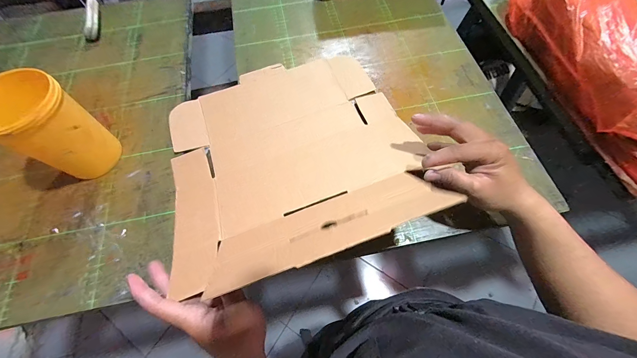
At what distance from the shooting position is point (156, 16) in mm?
533

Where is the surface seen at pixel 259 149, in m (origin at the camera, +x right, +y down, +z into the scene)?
(-0.085, -0.043, 0.389)

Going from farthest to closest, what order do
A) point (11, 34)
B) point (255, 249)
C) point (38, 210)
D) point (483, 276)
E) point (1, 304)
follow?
point (483, 276) > point (11, 34) > point (38, 210) > point (1, 304) > point (255, 249)

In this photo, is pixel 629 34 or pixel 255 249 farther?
pixel 629 34

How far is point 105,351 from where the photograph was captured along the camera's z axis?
1.11 meters

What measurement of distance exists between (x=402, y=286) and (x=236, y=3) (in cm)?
112.0

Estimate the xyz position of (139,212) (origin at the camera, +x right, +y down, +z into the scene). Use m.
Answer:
(-0.230, 0.043, 0.346)

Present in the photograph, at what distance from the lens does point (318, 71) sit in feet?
1.49

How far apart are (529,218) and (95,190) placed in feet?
1.70

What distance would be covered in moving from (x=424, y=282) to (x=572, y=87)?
0.89m

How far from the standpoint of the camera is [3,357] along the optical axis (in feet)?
3.03

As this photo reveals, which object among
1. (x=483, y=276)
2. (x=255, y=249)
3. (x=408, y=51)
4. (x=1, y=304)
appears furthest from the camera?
(x=483, y=276)

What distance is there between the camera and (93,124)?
345mm

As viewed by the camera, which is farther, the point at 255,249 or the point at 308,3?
the point at 308,3

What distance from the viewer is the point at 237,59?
468mm

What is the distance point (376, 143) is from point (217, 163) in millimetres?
222

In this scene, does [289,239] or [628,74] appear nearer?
[289,239]

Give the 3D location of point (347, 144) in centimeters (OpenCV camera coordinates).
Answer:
(4.0, -4.8, 37.3)

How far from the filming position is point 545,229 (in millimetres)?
265

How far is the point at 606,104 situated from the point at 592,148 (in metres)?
0.07

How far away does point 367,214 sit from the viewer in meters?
0.26

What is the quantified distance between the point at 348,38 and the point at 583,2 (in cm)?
34.4

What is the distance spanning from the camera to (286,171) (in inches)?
13.84
